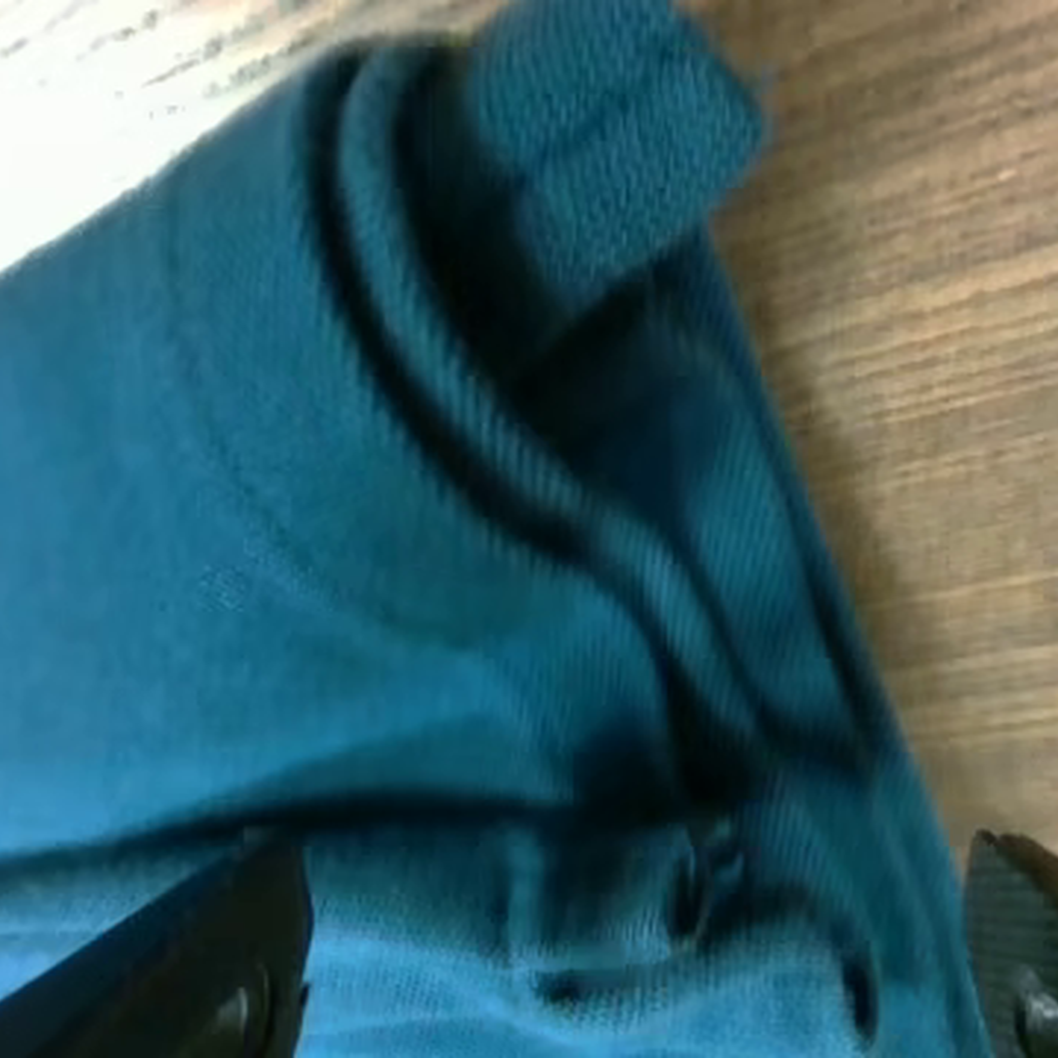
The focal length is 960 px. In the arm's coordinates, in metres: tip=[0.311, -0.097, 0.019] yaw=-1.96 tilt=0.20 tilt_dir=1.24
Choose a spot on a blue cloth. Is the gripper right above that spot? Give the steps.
Blue cloth: pixel (292, 530)
Spot straight below the gripper: (675, 807)
Offset right in the picture ≈ -0.034 m
Offset up in the picture ≈ 0.035 m
Picture right, in the arm's axes = (cos(yaw), sin(yaw)) = (cos(-1.96), sin(-1.96)) = (-0.379, -0.925)
Picture up, in the arm's axes = (-sin(yaw), cos(yaw)) = (0.925, -0.379)
Move = offset right · picture right + offset up · picture up = -0.034 · (-0.379, -0.925) + 0.035 · (0.925, -0.379) = (0.045, 0.018) m
Target = tip + move = (0.311, -0.097) + (0.045, 0.018) = (0.356, -0.079) m
Distance to move = √(0.045² + 0.018²) = 0.048 m
Lined up (within 0.02 m)? 0.048 ≥ 0.02, so no
